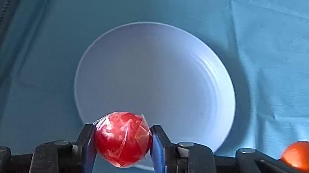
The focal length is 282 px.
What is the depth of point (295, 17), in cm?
46.1
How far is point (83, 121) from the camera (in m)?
0.285
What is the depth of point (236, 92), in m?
0.359
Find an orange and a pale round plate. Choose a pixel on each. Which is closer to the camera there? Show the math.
Orange: at (301, 157), depth: about 16.2 cm
Pale round plate: at (171, 68), depth: about 36.0 cm
Depths: 16.2 < 36.0
Answer: orange
